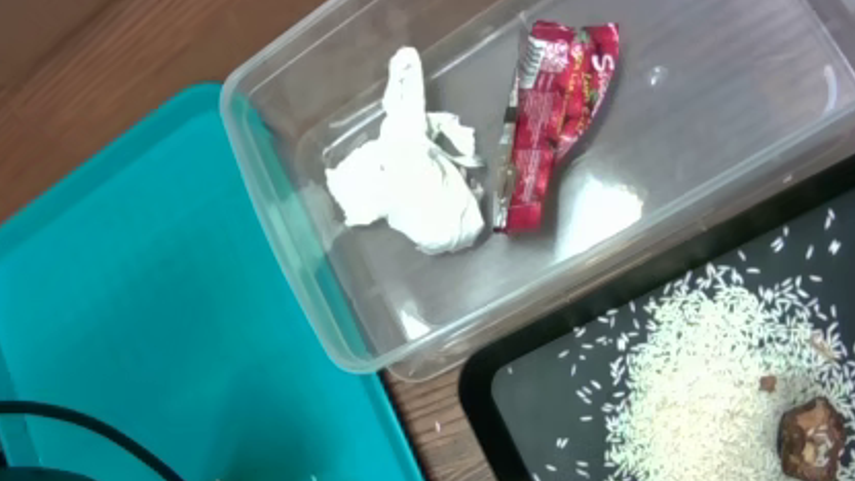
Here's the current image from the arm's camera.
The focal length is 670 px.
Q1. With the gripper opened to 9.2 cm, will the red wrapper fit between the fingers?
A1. Yep.

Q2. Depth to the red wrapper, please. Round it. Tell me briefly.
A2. Maybe 38 cm.

